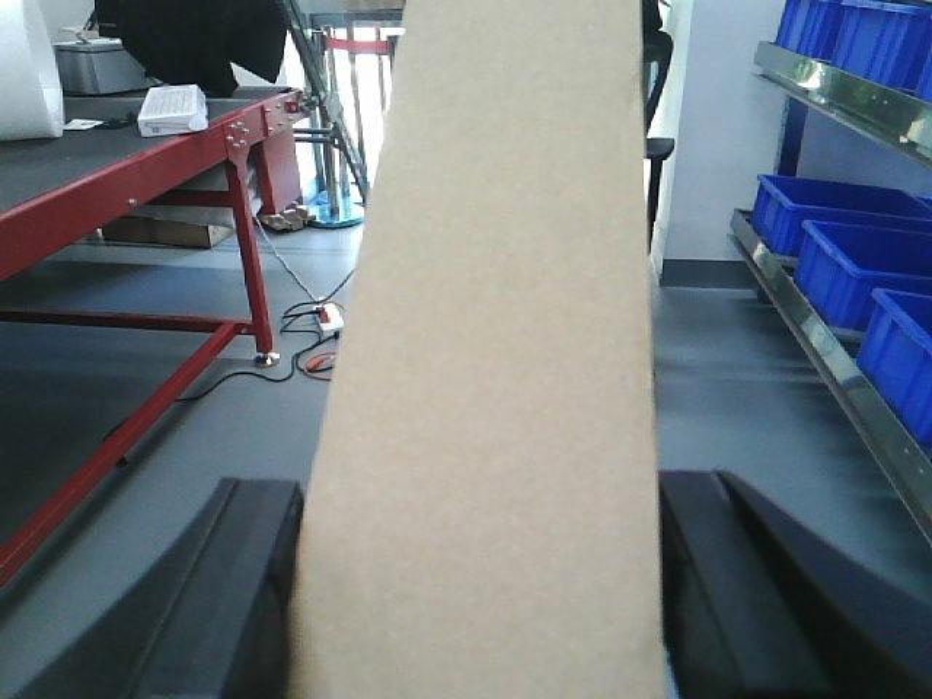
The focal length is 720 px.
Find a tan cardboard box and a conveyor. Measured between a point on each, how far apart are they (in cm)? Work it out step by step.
Tan cardboard box: pixel (495, 366), depth: about 9.8 cm
Conveyor: pixel (88, 166), depth: about 150.1 cm
Difference across the image: about 85.2 cm
Depth difference = 150.1 - 9.8 = 140.3 cm
Distance = sqrt(difference across the image^2 + depth difference^2) = sqrt(85.2^2 + 140.3^2) = 164.1 cm
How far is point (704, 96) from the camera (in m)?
2.481
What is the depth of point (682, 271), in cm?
276.9
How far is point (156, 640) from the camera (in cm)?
7.4
